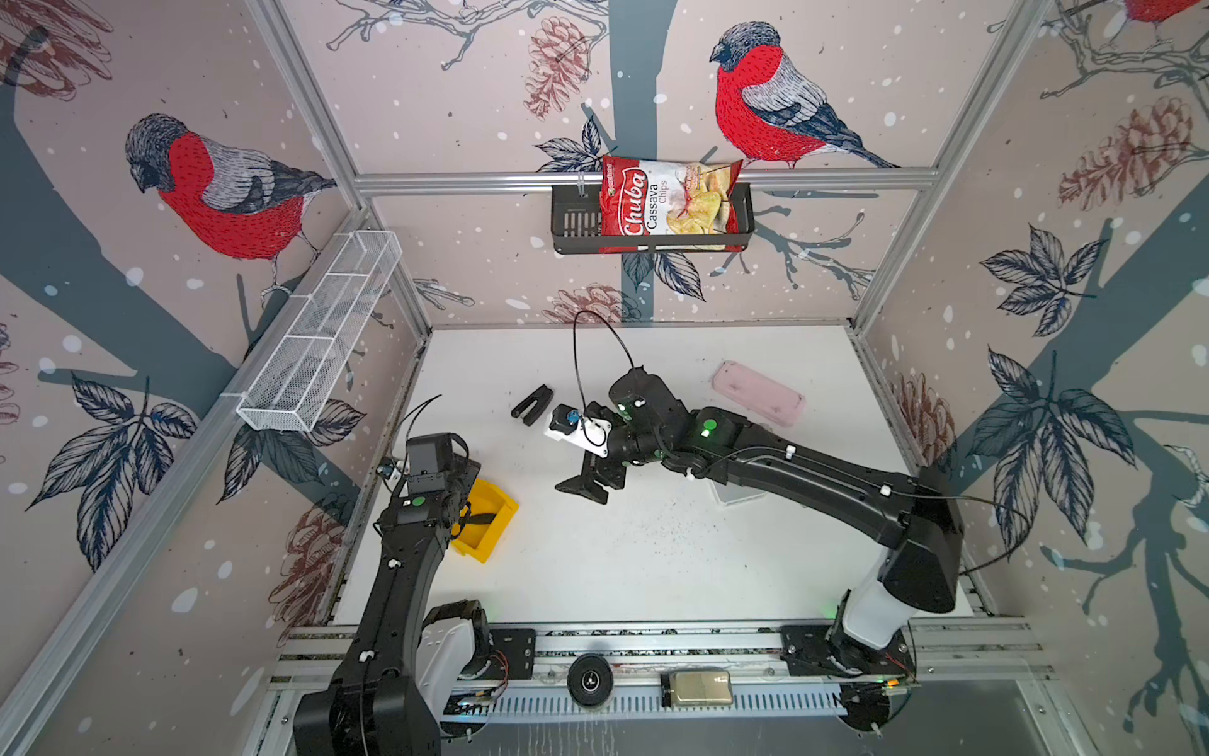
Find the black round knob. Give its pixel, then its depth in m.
(590, 676), 0.630 m
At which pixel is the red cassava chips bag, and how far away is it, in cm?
(640, 196), 89.1 cm
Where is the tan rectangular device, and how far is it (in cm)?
(704, 686), 68.6 cm
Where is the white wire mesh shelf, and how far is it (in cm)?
(284, 390), 71.0 cm
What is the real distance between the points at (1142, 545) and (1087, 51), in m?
0.68
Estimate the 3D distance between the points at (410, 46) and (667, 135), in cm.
48.2
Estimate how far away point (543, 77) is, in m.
0.83
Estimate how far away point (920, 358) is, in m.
1.12
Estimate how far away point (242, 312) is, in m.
0.70
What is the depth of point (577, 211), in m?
0.96
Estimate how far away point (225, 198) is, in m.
0.67
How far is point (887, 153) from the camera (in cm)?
91.8
